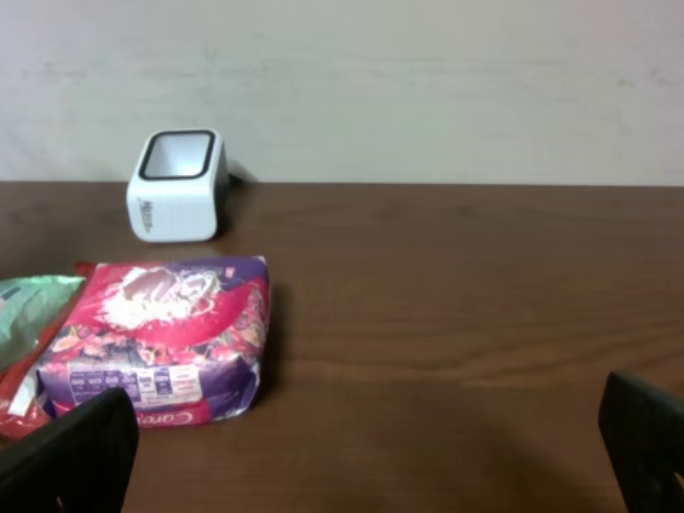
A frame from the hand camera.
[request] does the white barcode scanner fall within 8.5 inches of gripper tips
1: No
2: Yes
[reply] 1
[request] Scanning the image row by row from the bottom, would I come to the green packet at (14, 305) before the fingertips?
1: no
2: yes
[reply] 1
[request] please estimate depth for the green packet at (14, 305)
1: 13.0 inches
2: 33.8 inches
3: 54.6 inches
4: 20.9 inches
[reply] 1
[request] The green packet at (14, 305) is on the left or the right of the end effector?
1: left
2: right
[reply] 1
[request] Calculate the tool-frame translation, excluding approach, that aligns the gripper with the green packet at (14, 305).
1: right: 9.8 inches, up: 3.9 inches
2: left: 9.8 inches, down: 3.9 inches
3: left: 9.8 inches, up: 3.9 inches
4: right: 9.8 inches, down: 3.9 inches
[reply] 2
